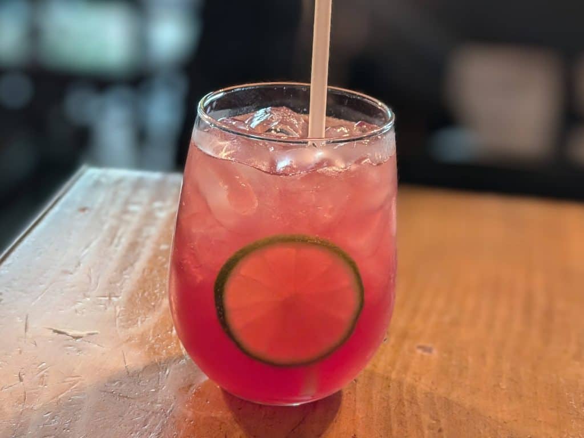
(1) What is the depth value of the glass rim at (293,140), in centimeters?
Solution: 35.3cm.
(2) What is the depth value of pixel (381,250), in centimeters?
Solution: 38.8cm.
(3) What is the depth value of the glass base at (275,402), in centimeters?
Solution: 39.3cm.
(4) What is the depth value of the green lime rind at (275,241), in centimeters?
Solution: 36.3cm.
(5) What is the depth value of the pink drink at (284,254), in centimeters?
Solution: 36.4cm.
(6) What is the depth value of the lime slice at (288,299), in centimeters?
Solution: 36.7cm.
